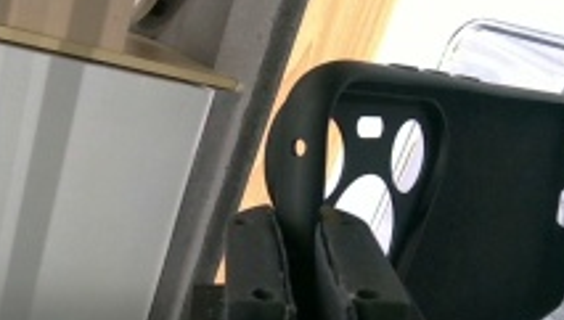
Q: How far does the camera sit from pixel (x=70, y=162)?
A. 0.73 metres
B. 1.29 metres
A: B
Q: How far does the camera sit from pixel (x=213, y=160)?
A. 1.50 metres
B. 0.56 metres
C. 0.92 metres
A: A
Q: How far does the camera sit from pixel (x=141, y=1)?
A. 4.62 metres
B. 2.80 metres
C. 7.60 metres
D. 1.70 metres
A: D
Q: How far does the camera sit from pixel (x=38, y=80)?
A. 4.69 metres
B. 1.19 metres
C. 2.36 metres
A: B
